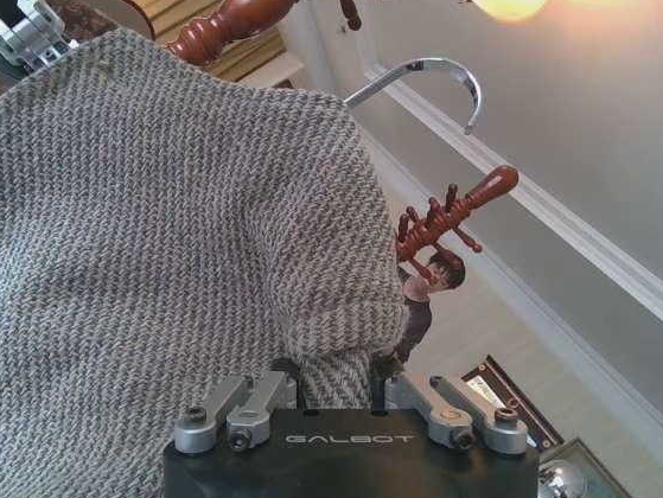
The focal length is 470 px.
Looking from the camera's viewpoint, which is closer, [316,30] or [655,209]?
[655,209]

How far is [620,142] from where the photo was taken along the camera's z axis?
7.493 ft

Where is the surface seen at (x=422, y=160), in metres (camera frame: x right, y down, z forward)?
(0.823, -0.799, 4.267)

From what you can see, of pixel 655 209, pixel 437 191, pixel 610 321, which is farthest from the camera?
pixel 437 191

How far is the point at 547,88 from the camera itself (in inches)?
99.29

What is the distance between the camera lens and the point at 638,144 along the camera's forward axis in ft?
7.204

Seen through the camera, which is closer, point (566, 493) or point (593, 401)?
point (566, 493)

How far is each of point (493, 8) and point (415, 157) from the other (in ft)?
8.339

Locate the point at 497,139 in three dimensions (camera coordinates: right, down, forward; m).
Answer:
(1.134, -0.751, 3.243)

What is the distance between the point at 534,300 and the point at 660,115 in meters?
2.033

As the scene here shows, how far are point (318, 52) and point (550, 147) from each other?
310.3 cm

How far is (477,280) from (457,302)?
0.274m

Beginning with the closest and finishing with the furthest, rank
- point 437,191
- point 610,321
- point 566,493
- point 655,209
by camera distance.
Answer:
point 566,493 < point 655,209 < point 610,321 < point 437,191

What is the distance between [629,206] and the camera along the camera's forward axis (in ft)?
8.136

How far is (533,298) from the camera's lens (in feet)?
12.437

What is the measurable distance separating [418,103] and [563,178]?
4.857ft

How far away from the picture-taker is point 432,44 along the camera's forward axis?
10.804ft

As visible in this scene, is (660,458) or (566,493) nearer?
(566,493)

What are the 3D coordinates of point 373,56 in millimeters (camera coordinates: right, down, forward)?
(372, -1742, 4253)

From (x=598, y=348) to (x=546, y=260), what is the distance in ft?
2.419

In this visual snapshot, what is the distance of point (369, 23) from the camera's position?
152.00 inches

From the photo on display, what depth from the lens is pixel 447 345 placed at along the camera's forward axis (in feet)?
12.357

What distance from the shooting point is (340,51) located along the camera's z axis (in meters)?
4.584
